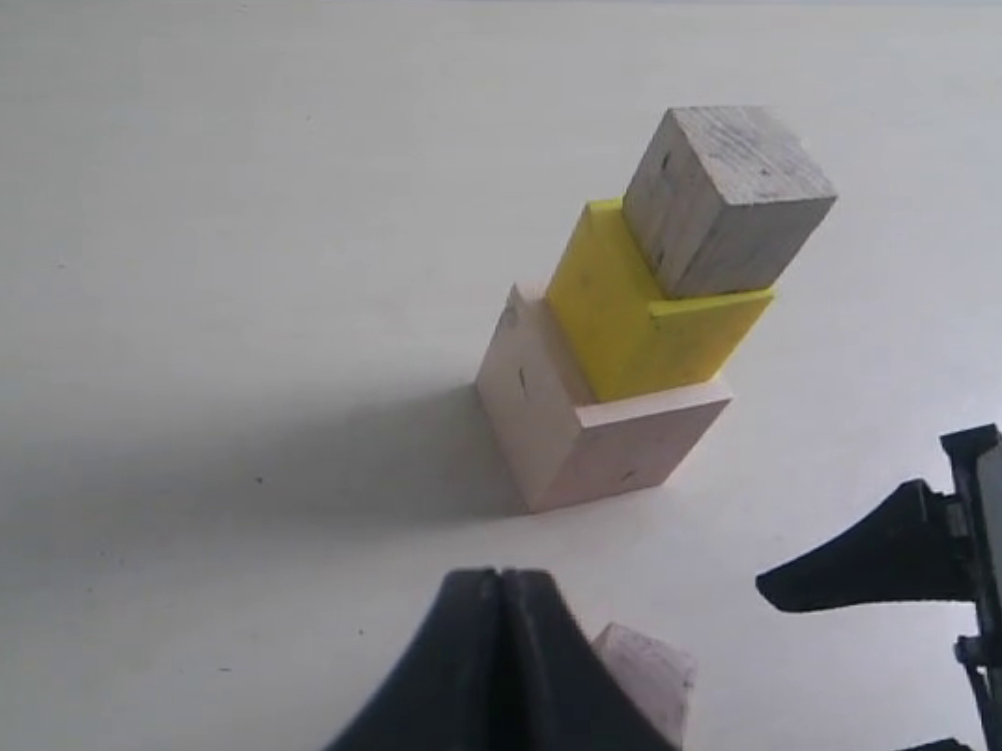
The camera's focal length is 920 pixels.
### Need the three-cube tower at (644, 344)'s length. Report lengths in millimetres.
approximately 199 millimetres

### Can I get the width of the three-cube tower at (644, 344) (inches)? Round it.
approximately 3 inches

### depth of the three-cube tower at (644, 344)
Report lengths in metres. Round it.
approximately 0.36 metres

